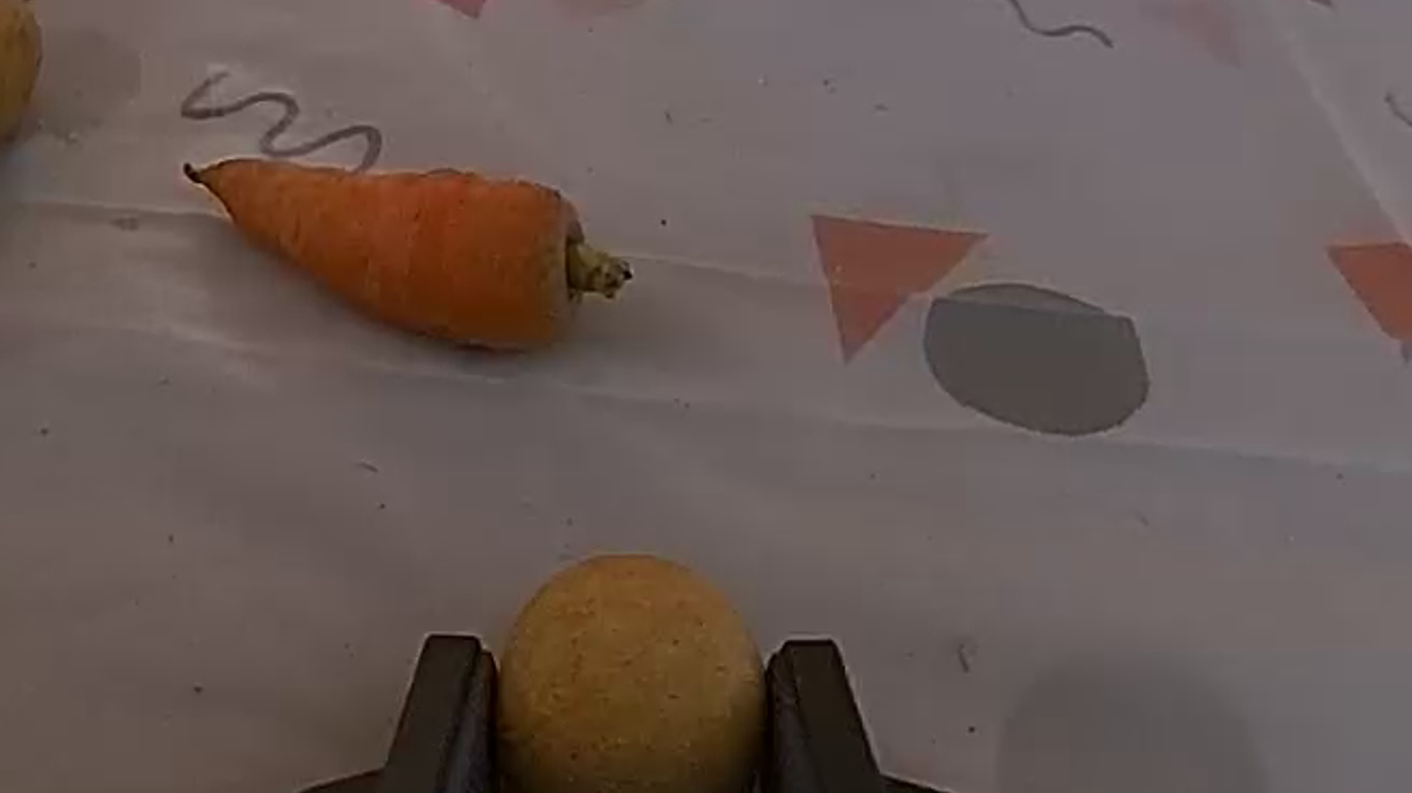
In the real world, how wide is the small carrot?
0.7 in
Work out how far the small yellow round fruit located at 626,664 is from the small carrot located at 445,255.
2.4 in
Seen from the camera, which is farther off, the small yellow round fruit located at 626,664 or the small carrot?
It's the small carrot.
